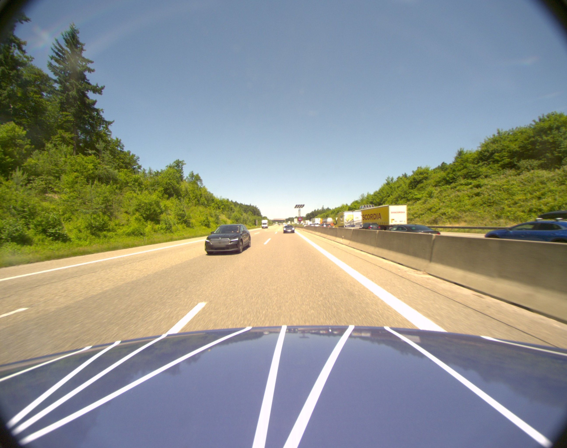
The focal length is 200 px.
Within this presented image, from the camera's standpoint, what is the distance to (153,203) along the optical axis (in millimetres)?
26192

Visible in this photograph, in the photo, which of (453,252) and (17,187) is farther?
(17,187)

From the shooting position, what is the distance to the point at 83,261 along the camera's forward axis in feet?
33.6

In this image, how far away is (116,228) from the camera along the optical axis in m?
20.1

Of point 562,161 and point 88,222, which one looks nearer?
point 88,222

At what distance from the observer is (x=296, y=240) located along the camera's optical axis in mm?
19027

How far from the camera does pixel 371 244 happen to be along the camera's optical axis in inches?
380

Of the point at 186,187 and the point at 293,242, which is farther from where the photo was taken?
the point at 186,187

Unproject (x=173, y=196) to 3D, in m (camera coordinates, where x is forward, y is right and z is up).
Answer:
(47.11, -26.31, 6.95)

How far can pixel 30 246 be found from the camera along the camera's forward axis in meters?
12.7

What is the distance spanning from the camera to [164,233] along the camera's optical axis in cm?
2654

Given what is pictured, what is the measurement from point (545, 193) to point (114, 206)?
4601 centimetres

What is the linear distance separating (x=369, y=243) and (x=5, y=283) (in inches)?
542

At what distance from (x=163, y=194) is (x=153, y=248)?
3467 centimetres

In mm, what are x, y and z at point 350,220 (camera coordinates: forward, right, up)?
(23600, 7832, 631)

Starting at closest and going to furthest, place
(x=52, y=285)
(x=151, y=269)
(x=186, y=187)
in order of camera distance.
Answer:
(x=52, y=285), (x=151, y=269), (x=186, y=187)

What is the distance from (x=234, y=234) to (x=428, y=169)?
59884 mm

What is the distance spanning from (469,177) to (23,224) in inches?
2180

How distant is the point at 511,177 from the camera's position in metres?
27.1

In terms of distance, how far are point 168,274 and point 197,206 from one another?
50535 millimetres

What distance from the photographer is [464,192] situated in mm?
32486

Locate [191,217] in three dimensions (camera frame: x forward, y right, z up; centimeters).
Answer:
(3621, -1686, 156)

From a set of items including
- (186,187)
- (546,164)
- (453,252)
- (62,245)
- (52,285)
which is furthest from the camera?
(186,187)
